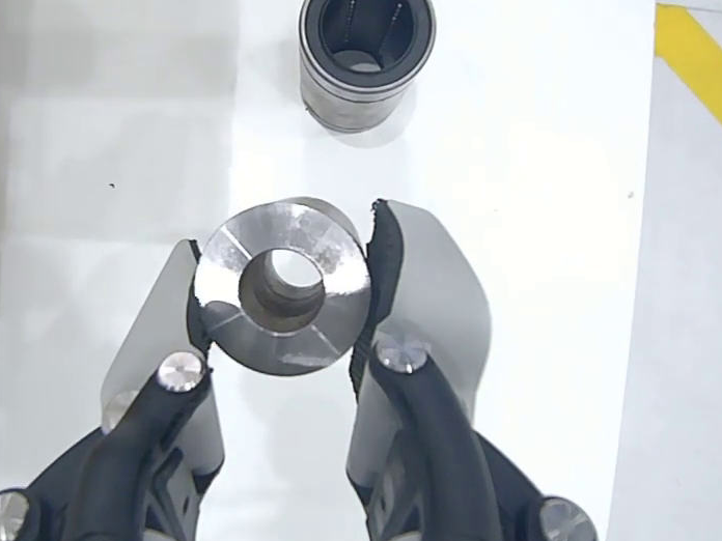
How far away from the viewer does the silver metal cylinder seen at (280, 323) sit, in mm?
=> 104 millimeters
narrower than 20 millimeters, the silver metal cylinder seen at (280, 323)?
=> no
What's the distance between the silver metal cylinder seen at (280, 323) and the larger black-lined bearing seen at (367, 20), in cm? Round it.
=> 16 centimeters
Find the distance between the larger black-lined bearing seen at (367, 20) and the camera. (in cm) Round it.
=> 21 centimeters
